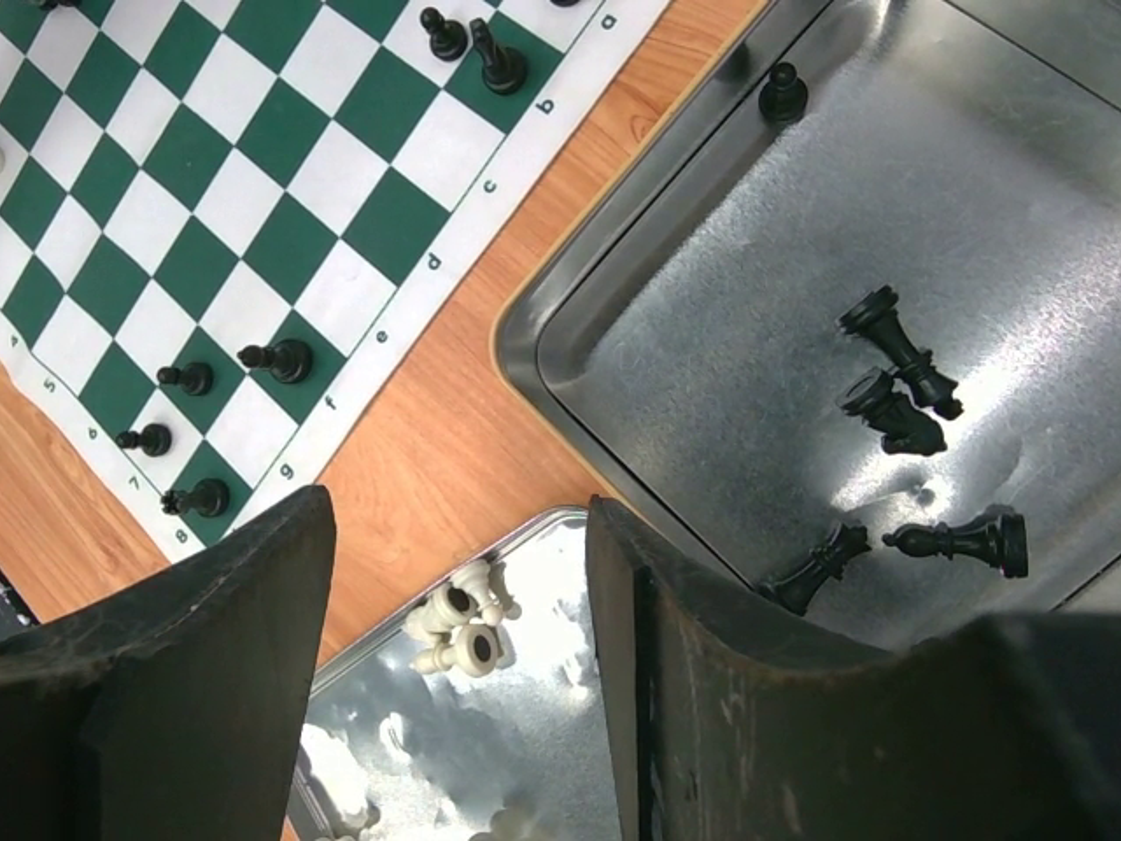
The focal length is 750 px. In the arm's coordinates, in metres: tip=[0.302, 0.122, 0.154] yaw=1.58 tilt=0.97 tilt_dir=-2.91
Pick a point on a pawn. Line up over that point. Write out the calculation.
Pawn: pixel (151, 438)
Spot straight below the gripper: (593, 484)
Error right in the image ≈ -0.205 m
Error up in the image ≈ 0.020 m
Image right, in the arm's axes = (cos(yaw), sin(yaw)) = (cos(1.58), sin(1.58)) = (-0.009, 1.000)
Image up, in the arm's axes = (-sin(yaw), cos(yaw)) = (-1.000, -0.009)
Move = error right × image right + error up × image up = -0.205 × (-0.009, 1.000) + 0.020 × (-1.000, -0.009) = (-0.018, -0.205) m
Target = tip + move = (0.302, 0.122) + (-0.018, -0.205) = (0.284, -0.083) m
Distance to move = √((-0.018)² + (-0.205)²) = 0.206 m
Already lined up (within 0.02 m)? 0.206 ≥ 0.02, so no
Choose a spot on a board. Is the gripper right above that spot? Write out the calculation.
Board: pixel (263, 183)
Spot straight below the gripper: (593, 484)
Error right in the image ≈ -0.146 m
Error up in the image ≈ 0.133 m
Image right, in the arm's axes = (cos(yaw), sin(yaw)) = (cos(1.58), sin(1.58)) = (-0.009, 1.000)
Image up, in the arm's axes = (-sin(yaw), cos(yaw)) = (-1.000, -0.009)
Move = error right × image right + error up × image up = -0.146 × (-0.009, 1.000) + 0.133 × (-1.000, -0.009) = (-0.132, -0.147) m
Target = tip + move = (0.302, 0.122) + (-0.132, -0.147) = (0.170, -0.025) m
Distance to move = √((-0.132)² + (-0.147)²) = 0.198 m
Lined up (within 0.02 m)? 0.198 ≥ 0.02, so no
